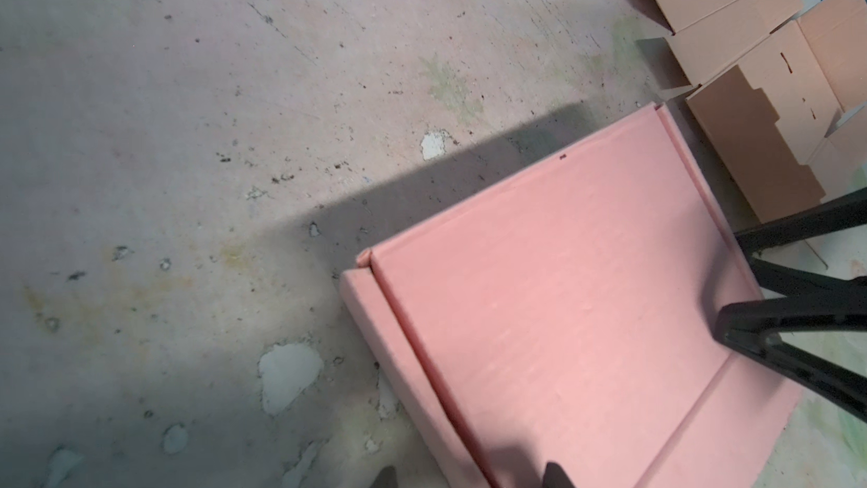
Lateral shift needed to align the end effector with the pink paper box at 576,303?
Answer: Right 3.7 centimeters.
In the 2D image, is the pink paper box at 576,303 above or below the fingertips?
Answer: Above.
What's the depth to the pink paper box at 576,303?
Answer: 11.6 centimeters.
